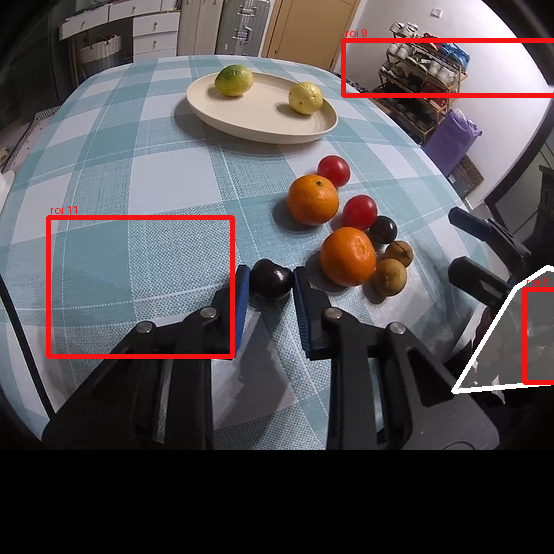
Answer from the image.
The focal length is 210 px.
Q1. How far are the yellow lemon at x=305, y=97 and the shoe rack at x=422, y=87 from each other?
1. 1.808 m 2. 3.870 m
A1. 1

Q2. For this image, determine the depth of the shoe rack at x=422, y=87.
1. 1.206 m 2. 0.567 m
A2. 1

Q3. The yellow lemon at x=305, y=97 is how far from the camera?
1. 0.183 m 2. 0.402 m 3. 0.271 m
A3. 3

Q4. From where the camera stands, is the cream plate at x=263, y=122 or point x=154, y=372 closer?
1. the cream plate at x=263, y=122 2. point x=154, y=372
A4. 2

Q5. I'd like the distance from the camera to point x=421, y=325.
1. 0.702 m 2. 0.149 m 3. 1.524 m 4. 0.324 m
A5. 2

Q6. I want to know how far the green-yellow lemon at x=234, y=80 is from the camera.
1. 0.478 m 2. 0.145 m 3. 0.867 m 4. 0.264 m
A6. 4

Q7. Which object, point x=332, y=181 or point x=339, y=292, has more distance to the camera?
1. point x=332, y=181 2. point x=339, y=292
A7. 1

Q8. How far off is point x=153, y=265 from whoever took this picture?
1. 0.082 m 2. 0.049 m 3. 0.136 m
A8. 3

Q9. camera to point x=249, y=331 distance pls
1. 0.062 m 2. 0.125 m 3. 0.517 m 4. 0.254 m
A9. 2

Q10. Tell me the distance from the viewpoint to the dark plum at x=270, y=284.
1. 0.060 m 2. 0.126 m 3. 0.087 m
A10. 2

